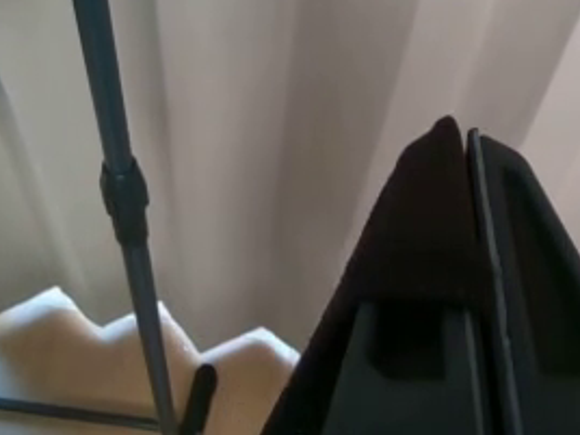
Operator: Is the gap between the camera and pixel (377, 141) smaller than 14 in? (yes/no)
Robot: no
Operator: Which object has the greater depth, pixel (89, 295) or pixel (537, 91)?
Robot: Pixel (89, 295) is further.
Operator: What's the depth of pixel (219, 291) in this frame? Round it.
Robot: It's 45 in away.
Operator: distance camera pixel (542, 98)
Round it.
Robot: I'd estimate 28 in.
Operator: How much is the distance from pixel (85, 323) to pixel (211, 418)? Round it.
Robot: 11 in or so.
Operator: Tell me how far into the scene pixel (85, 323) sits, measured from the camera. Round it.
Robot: Close to 50 in.
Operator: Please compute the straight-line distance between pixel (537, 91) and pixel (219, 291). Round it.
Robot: Around 25 in.
